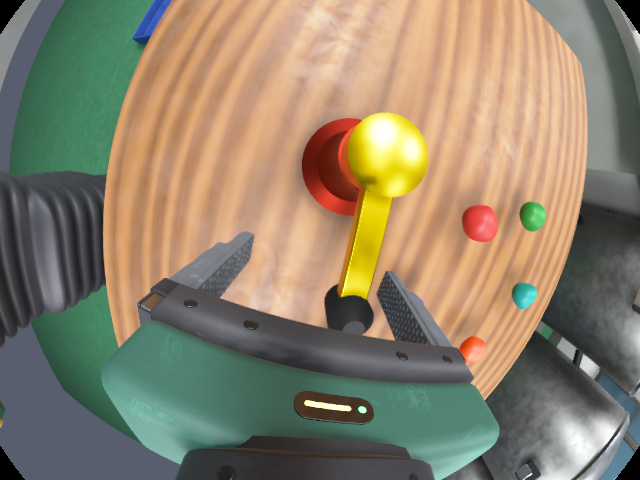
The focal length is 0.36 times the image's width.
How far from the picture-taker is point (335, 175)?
0.207 metres

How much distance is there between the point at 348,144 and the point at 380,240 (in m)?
0.068

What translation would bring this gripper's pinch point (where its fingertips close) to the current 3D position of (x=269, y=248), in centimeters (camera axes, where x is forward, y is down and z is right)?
(11.1, -1.0, -6.5)

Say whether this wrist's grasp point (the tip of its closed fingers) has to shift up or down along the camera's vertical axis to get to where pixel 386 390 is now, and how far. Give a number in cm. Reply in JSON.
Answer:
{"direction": "down", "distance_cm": 1.9}

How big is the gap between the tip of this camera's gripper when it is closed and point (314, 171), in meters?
0.120

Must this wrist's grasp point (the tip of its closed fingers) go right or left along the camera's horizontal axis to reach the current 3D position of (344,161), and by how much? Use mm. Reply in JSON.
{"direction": "right", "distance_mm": 18}

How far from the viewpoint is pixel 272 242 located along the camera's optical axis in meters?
0.294

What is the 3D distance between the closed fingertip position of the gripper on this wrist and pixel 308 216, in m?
0.116

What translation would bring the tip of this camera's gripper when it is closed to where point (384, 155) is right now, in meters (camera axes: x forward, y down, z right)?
(-0.057, -0.072, 0.040)

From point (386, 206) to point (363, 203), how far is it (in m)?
0.016

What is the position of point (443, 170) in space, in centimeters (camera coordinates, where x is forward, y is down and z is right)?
(28.0, -9.8, 17.3)

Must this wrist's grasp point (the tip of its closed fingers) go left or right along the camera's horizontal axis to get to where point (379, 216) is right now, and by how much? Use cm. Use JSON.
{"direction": "right", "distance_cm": 4.2}

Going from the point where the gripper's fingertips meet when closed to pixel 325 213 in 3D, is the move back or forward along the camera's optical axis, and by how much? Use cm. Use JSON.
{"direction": "forward", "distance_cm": 10.3}

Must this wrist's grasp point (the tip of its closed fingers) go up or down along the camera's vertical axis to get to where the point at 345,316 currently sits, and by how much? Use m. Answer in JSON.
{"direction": "down", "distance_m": 0.032}

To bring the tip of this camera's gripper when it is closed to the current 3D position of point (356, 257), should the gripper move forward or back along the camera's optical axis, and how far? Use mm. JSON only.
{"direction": "back", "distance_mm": 27}

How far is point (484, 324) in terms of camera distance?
35.7cm

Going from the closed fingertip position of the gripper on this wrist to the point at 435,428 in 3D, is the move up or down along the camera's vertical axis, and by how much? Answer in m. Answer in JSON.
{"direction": "down", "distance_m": 0.026}

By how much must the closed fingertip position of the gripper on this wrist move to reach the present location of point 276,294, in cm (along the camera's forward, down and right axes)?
(12.8, 5.6, -6.0)

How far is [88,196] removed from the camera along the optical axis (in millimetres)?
318

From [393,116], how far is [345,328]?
0.475 feet
